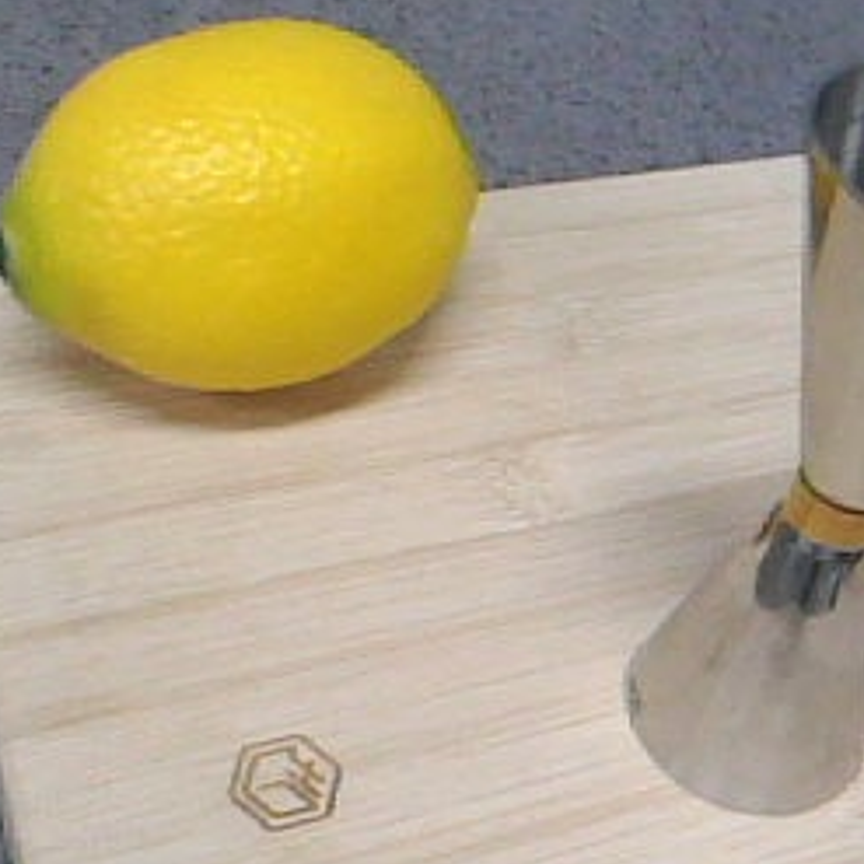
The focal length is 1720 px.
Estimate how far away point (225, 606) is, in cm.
29.1
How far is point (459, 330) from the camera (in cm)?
35.5
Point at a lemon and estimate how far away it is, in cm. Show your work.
Position in the image: (243, 201)
Edge pixels: (58, 107), (436, 297)
Apparent span = sqrt((436 - 58)**2 + (297 - 107)**2) = 423 px
Physical span ~ 7.4 cm
Distance from the camera = focal length * physical span / apparent span = 1720 * 7.4 / 423 = 30.1 cm
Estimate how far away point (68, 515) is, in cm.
29.9
